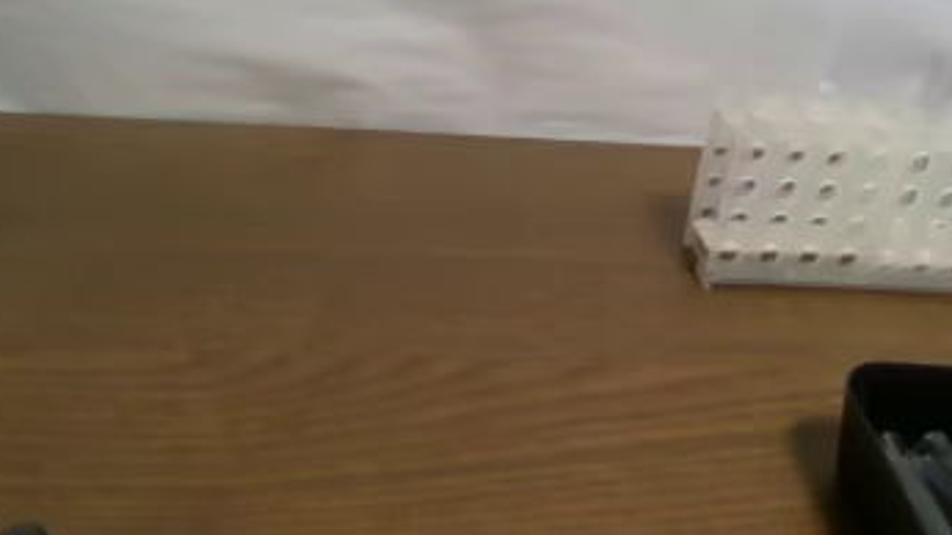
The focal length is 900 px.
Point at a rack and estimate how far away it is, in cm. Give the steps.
Pixel: (876, 194)
Edge pixels: (877, 103), (877, 288)
Apparent span = 288 - 103 = 185 px
Actual span ~ 10.1 cm
Distance = focal length * actual span / apparent span = 900 * 10.1 / 185 = 49.1 cm
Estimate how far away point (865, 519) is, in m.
0.336
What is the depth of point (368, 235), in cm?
50.6
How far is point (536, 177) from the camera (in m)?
0.588
